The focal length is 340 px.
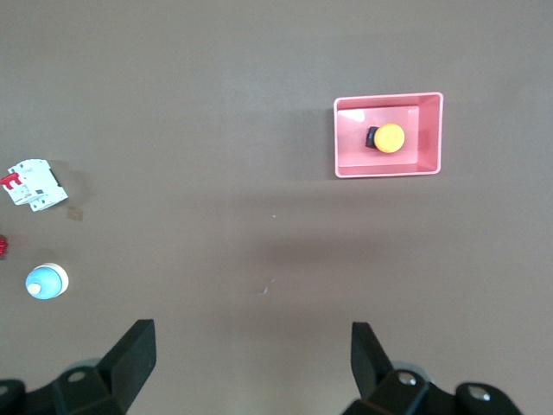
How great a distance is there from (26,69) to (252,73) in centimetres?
37.7

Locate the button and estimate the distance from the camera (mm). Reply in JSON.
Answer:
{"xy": [390, 138], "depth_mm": 447}

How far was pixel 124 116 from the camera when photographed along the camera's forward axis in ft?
1.80

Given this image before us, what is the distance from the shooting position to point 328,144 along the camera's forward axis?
0.54 metres

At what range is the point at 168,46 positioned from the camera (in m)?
0.52

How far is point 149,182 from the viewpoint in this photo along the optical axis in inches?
22.41

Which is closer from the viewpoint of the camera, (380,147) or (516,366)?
(380,147)

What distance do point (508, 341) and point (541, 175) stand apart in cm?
28.9

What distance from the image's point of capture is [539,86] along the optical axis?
49.6cm

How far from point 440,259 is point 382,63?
33.1 centimetres

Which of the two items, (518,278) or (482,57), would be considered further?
(518,278)

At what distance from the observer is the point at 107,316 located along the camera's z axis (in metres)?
0.63

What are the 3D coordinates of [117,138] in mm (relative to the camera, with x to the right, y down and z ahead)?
(-270, -118, 558)

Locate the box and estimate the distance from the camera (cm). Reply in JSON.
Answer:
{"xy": [431, 138], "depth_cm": 47.6}

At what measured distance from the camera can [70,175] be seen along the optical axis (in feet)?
1.89

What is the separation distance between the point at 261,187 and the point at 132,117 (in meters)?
0.24

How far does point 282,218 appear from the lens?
564 mm

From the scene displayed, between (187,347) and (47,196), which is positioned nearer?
(47,196)

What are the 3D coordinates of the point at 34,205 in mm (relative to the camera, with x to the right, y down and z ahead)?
(-413, -6, 561)
